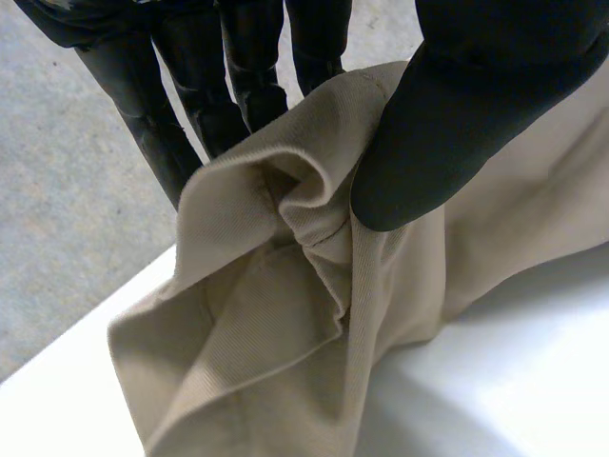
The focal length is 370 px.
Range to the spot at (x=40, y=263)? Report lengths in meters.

0.568

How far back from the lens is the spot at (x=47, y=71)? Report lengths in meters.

0.530

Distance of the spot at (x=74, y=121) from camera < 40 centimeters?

No.

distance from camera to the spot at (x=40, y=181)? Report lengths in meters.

0.549

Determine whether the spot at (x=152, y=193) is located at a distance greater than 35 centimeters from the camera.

Yes.

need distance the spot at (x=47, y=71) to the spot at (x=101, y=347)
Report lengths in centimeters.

39.9

